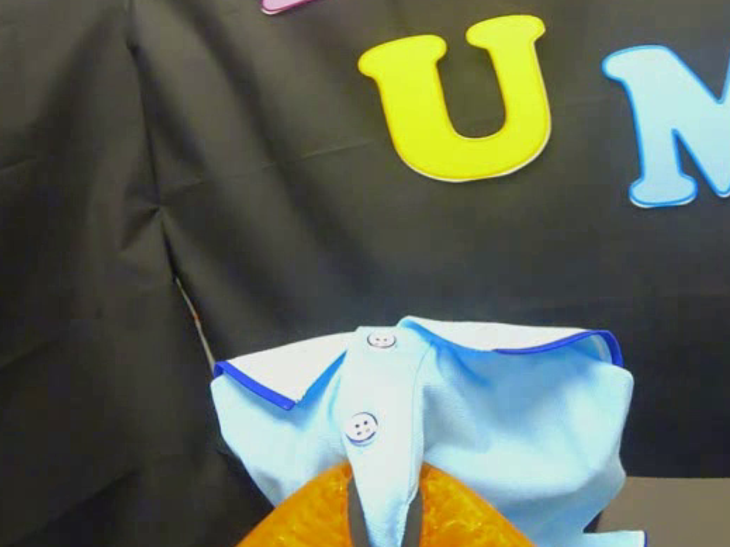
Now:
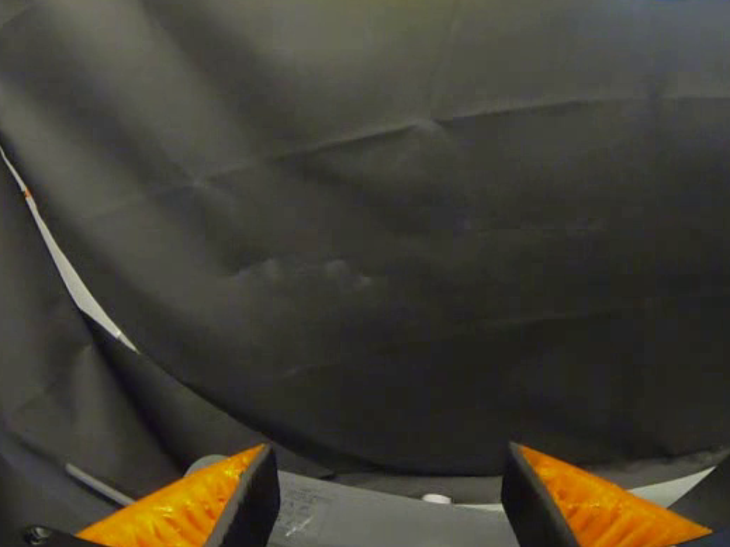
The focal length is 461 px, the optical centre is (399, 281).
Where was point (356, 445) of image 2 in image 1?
hidden
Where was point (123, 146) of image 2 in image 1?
[276, 304]
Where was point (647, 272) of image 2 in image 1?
[649, 422]
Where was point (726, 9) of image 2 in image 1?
[722, 214]
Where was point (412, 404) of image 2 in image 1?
hidden
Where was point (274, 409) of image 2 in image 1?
hidden
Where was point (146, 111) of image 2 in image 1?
[296, 283]
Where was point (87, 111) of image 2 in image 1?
[252, 275]
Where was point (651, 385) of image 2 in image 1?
hidden
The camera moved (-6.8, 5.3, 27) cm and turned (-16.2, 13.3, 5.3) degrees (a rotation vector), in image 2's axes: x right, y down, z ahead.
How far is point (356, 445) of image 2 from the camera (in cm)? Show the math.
In image 1: hidden, so can't triangulate
Estimated depth ≈ 88.2 cm
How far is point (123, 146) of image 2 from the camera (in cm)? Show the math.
In image 1: (276, 304)
Lens distortion: too large to triangulate
Estimated depth ≈ 51.8 cm
